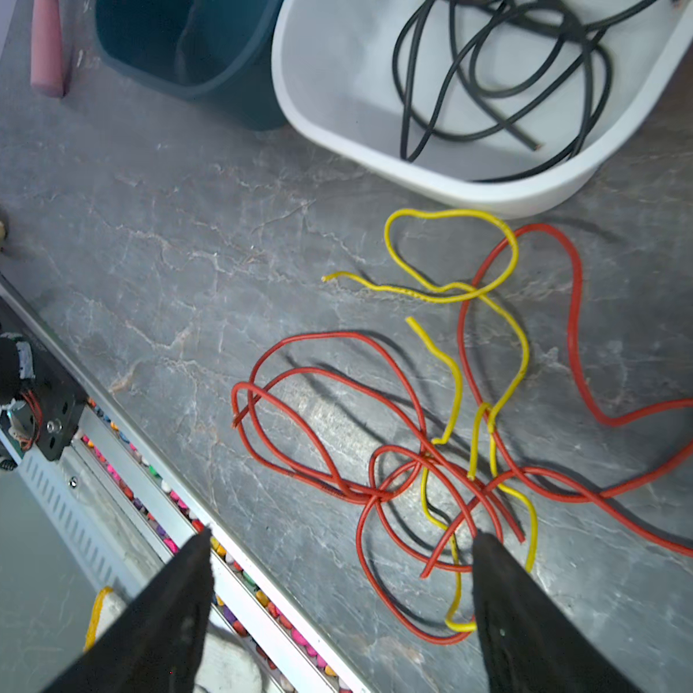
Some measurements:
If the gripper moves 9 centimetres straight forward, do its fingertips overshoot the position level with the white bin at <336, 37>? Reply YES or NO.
NO
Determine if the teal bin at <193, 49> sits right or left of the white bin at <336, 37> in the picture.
left
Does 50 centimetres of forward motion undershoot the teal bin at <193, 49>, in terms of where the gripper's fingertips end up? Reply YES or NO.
NO
